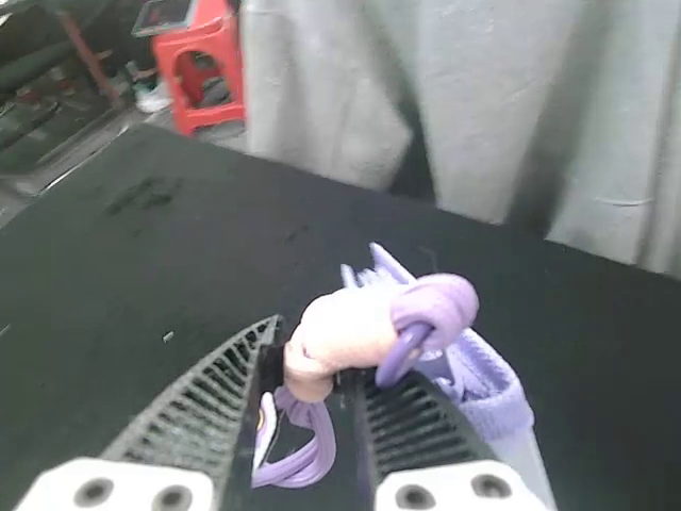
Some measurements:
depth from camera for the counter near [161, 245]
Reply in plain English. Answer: The counter near [161, 245] sits about 55.2cm away.
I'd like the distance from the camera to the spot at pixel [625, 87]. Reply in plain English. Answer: Roughly 53.7cm.
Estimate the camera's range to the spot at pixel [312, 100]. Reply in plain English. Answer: I'd estimate 63.4cm.
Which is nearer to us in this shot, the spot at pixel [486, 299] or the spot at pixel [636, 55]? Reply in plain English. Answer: The spot at pixel [486, 299] is closer.
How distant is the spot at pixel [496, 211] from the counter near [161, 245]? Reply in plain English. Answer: About 46.0cm.
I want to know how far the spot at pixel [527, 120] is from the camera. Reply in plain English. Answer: Estimated at 60.6cm.
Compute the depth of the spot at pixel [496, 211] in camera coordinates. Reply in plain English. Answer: Roughly 70.0cm from the viewpoint.
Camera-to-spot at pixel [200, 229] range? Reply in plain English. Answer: Around 55.8cm.
